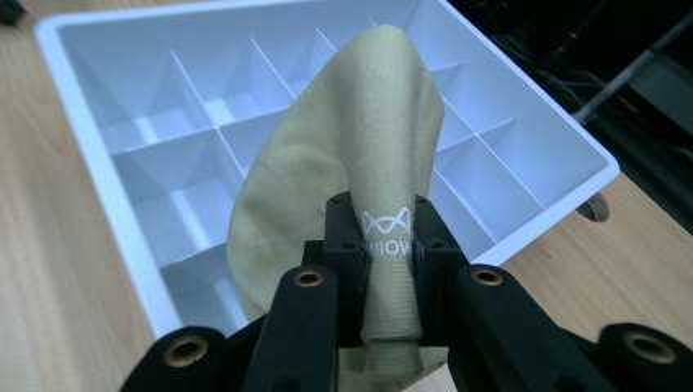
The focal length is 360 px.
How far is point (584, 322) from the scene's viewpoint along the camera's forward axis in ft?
0.90

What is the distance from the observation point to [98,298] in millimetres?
199

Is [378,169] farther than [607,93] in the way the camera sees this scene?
No

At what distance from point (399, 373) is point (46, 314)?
0.683 ft

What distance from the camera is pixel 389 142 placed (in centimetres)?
8.6

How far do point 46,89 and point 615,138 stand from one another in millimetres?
1801

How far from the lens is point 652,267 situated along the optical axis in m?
0.32

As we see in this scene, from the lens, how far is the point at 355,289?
0.248ft

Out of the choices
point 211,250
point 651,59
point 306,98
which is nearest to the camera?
point 306,98

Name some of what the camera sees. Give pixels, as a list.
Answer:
- cloth (360, 154)

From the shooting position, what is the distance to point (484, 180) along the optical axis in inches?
11.00

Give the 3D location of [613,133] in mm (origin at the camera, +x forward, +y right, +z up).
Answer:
(1474, 1120, 262)

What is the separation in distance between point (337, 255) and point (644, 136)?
1.94 metres

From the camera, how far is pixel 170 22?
223 mm

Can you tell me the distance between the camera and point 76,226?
0.22m

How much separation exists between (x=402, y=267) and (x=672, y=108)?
1623 millimetres

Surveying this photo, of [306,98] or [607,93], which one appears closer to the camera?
[306,98]

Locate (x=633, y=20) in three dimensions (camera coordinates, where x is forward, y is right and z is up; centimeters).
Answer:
(142.9, 116.3, 71.0)
